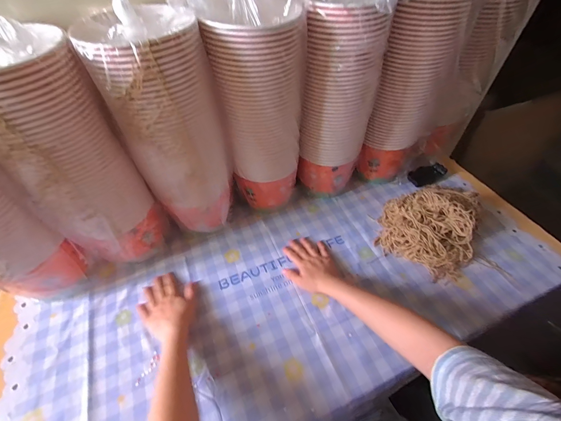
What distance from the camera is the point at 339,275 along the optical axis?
1.939 ft

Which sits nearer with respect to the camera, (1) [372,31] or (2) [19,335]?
(1) [372,31]

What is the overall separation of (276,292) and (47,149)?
17.92 inches

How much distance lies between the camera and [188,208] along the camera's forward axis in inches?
21.40

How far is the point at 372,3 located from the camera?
396mm

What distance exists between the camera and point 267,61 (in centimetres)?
41.0

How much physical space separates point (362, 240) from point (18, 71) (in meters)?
0.65

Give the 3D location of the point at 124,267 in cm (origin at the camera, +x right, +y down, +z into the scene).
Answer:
(-35.9, 13.2, 62.7)

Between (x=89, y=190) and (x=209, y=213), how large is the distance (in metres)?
0.22

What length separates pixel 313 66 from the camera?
0.48 metres

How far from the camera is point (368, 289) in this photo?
0.58 m

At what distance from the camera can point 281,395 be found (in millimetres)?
462

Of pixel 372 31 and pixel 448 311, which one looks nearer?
pixel 372 31

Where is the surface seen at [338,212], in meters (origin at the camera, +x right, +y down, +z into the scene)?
(0.155, 0.004, 0.725)

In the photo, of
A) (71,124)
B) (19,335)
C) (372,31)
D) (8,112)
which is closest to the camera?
(8,112)

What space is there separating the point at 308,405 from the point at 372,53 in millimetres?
594

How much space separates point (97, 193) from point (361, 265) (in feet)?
1.76

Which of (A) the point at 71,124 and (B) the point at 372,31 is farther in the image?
(B) the point at 372,31

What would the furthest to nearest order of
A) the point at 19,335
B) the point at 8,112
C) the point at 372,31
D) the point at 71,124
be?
the point at 19,335, the point at 372,31, the point at 71,124, the point at 8,112

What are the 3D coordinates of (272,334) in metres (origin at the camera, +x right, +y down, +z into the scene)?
(-0.015, 0.240, 0.525)

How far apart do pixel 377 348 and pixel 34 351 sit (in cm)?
65.4

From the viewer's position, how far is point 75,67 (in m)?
0.36

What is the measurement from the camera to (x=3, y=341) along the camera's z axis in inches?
20.91
